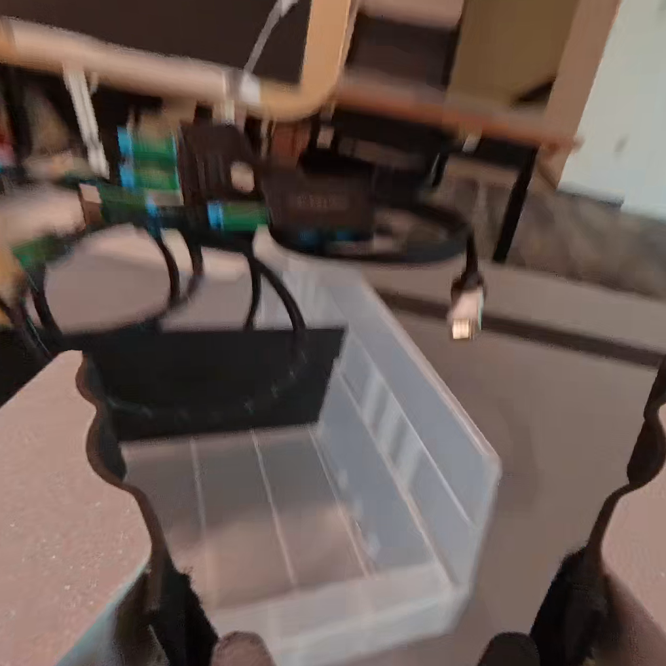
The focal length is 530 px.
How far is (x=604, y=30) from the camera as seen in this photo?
155.67 inches

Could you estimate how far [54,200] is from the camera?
0.421 metres

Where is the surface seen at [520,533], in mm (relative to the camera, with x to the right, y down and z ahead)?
(106, 111, 275)

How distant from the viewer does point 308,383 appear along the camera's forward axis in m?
0.306

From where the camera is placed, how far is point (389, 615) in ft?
0.585

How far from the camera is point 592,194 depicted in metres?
4.333

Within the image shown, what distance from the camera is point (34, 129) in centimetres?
208.0

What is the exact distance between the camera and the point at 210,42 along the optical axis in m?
0.456

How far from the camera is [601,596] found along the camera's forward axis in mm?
63

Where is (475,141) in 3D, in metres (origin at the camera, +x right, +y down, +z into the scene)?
(0.464, -0.590, 1.645)

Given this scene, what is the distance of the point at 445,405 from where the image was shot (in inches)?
7.93

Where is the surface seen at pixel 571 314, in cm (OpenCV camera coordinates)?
(26.2, -1.8, 54.6)
